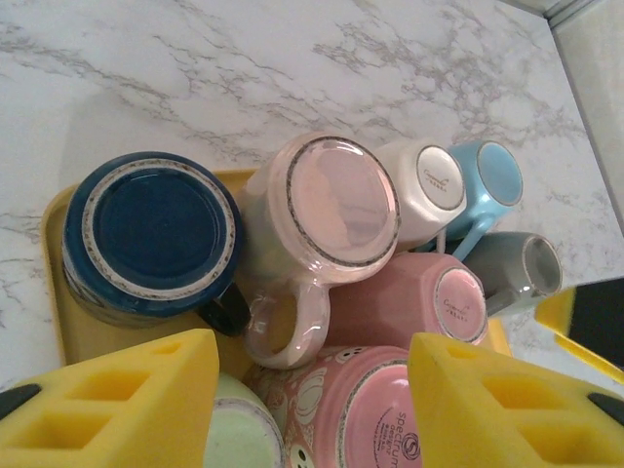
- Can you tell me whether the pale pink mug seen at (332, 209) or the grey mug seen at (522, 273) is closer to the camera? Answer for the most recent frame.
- The pale pink mug is closer.
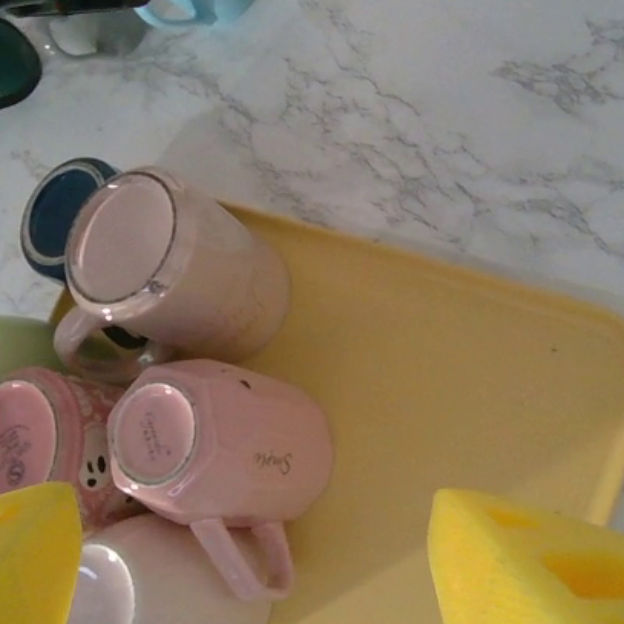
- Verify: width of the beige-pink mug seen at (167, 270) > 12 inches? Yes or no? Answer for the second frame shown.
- no
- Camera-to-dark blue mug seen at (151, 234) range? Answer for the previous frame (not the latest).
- That's 7.1 inches.
